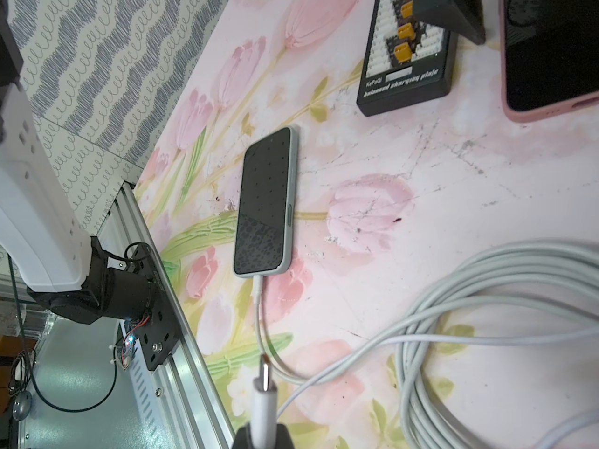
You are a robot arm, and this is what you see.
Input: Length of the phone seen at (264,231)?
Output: Around 15.0 centimetres long.
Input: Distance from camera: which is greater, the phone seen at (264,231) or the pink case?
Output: the phone
